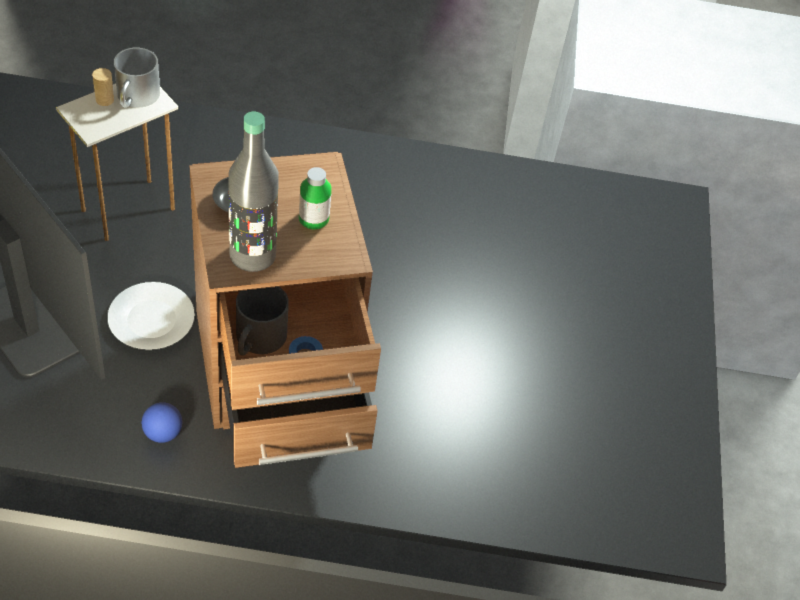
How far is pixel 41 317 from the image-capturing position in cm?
237.9

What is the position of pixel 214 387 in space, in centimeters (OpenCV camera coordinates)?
(-32.9, 15.5, 216.8)

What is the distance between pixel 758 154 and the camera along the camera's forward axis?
9.325 feet

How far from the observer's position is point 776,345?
3.365m

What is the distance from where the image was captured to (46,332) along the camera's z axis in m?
2.358

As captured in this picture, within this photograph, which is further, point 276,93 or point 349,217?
point 276,93

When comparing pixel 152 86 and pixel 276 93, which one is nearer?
pixel 152 86

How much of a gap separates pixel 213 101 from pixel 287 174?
1915 mm

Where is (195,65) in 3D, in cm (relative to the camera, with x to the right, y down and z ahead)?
(-67.7, -77.6, 404.9)

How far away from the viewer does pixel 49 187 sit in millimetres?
2604

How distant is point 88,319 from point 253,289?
279 millimetres

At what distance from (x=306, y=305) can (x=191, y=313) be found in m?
0.388

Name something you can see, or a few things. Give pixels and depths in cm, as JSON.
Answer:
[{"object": "plate", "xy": [151, 315], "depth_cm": 241.6}, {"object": "cylinder", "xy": [103, 87], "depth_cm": 232.1}]

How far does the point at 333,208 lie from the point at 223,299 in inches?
9.99

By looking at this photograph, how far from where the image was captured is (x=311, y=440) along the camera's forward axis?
204.3cm

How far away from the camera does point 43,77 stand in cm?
394.1

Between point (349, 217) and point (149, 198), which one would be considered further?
point (149, 198)

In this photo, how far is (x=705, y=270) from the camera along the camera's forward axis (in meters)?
2.644
